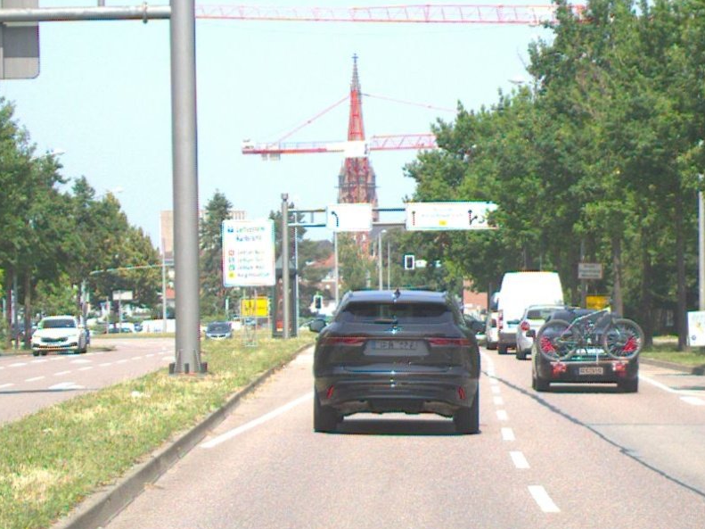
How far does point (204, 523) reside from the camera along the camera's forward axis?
66.4 feet

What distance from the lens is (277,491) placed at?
23.9m

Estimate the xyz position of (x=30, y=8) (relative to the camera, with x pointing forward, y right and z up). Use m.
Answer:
(49.33, -5.18, 4.09)

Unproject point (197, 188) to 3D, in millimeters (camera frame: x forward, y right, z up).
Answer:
(49434, -2501, 1220)

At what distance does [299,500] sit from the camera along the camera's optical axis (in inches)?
893

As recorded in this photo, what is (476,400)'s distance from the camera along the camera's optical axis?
113ft

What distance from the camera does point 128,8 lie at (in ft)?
162

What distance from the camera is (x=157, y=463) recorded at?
24.2 metres

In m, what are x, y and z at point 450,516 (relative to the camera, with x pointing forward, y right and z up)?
(21.36, 0.69, -1.75)

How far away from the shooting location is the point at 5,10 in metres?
49.4

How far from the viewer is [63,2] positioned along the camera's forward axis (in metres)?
49.7

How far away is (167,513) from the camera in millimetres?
21286
